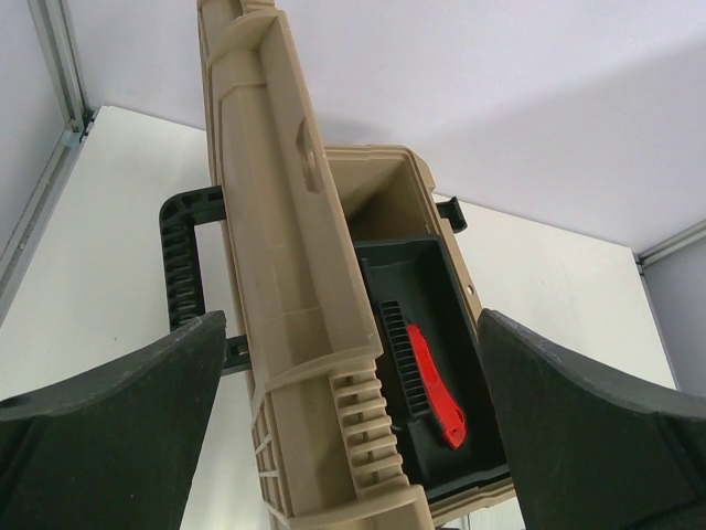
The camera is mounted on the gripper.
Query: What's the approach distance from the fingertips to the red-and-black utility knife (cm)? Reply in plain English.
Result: Along the gripper's pointing direction, the red-and-black utility knife lies ahead of the fingertips by 9.9 cm.
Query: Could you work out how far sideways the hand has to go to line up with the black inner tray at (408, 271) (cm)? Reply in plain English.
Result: The left/right gap between the gripper fingers and the black inner tray measures 7.0 cm to the right.
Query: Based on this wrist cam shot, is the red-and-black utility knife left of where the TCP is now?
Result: no
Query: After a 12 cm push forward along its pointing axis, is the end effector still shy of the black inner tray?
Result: yes
